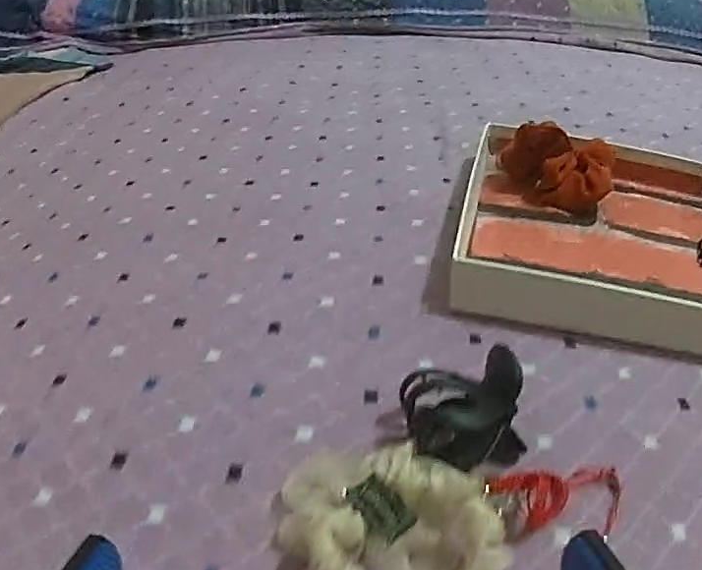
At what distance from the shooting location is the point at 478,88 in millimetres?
717

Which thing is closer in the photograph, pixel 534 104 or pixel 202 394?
pixel 202 394

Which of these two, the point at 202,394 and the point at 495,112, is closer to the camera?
the point at 202,394

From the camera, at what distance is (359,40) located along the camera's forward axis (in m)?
0.974

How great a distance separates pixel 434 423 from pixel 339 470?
0.041 meters

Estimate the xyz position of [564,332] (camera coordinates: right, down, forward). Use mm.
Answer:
(119, 24, 324)

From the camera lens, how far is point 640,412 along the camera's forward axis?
269mm

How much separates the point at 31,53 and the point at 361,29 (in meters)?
0.610

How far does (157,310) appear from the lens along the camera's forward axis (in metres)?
0.341

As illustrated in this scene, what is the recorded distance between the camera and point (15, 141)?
63.0 centimetres

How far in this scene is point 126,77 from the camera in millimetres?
840

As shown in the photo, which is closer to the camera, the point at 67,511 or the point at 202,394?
the point at 67,511

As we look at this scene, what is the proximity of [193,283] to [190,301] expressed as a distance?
2.0 cm

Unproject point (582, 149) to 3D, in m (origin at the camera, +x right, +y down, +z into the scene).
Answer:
(0.184, -0.112, 0.455)

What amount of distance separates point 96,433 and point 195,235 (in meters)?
0.192

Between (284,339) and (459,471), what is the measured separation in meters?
0.128

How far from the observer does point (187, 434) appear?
0.845 ft

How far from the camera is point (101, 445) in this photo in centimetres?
25.1

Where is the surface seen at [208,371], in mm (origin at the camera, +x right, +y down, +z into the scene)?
(-71, 43, 294)

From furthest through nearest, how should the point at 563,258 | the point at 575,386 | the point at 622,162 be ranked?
the point at 622,162 → the point at 563,258 → the point at 575,386

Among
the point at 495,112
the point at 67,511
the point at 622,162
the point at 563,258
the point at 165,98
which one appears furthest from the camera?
the point at 165,98

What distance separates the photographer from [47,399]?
10.92 inches

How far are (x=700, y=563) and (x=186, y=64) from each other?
91.1 centimetres
